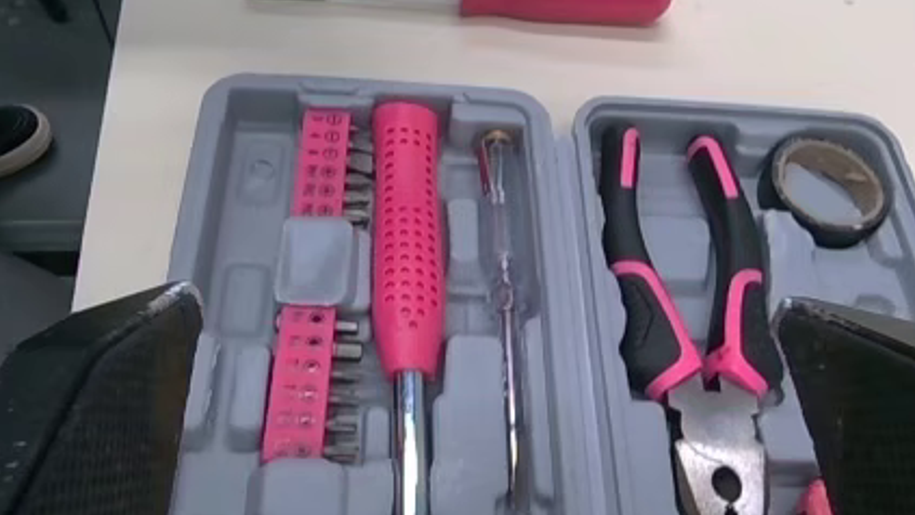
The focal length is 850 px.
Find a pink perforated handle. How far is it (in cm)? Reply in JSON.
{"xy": [407, 293], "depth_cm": 24.8}
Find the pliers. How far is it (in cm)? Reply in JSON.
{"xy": [710, 392], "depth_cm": 24.3}
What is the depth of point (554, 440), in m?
0.229
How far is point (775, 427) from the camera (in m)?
0.242
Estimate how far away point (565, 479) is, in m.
0.222
